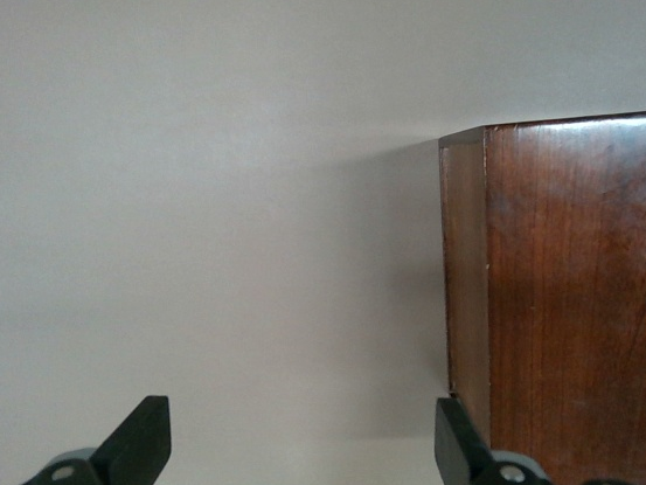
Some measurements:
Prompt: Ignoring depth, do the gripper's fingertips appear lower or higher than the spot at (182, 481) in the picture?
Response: higher

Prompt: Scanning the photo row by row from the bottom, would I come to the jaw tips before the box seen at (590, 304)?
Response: yes

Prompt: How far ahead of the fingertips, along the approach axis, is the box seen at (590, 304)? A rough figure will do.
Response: ~8 inches

